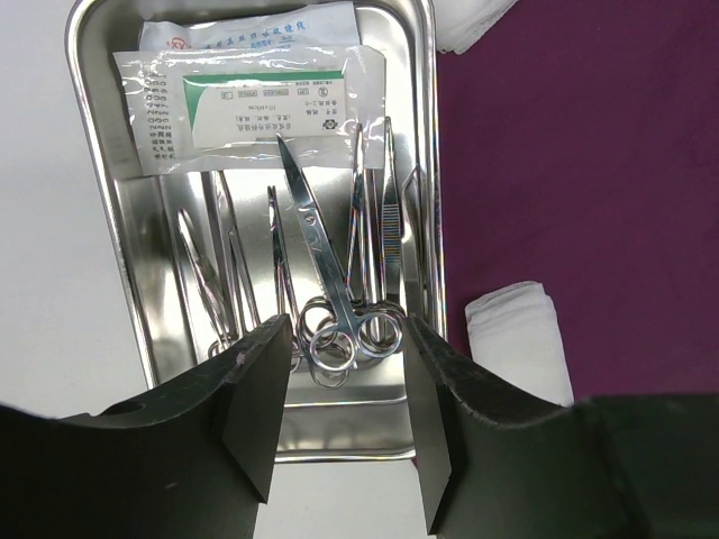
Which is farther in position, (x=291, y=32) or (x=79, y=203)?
(x=79, y=203)

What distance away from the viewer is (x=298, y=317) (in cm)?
26.1

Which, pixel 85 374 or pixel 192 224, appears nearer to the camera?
pixel 192 224

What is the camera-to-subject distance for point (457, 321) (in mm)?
257

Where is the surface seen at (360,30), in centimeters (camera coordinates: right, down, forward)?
(-0.1, -12.2, 21.7)

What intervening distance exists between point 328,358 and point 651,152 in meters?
0.210

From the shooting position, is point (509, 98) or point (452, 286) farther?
point (452, 286)

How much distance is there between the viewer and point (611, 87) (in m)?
0.220

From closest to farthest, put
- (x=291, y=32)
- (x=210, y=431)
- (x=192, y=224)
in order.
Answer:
(x=210, y=431) → (x=291, y=32) → (x=192, y=224)

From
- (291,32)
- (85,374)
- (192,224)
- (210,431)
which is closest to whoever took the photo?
(210,431)

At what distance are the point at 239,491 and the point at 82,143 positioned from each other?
233mm

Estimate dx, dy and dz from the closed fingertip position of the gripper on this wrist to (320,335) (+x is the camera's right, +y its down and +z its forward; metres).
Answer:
(-0.019, 0.019, 0.110)

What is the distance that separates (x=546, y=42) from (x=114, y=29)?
0.207 m

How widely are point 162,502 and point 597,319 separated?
0.826 feet

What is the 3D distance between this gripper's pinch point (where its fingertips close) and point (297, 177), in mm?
113

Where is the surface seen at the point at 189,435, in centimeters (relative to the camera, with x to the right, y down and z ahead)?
(-2.6, 2.4, 6.6)

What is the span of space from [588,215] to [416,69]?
0.121 meters

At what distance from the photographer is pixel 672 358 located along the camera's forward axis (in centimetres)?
25.6

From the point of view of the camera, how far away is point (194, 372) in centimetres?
9.5

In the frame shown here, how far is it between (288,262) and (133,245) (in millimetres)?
81

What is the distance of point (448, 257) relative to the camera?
24.8 centimetres

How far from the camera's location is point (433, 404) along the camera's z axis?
92mm

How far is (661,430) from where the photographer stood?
32 mm

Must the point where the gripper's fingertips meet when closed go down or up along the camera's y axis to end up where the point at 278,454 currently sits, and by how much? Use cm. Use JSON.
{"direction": "down", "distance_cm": 8.2}

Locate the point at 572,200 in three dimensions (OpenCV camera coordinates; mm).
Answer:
(113, -41, 236)

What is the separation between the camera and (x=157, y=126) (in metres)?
0.223

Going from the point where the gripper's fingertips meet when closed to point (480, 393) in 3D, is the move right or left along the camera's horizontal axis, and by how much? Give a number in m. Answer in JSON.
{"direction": "right", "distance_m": 0.028}
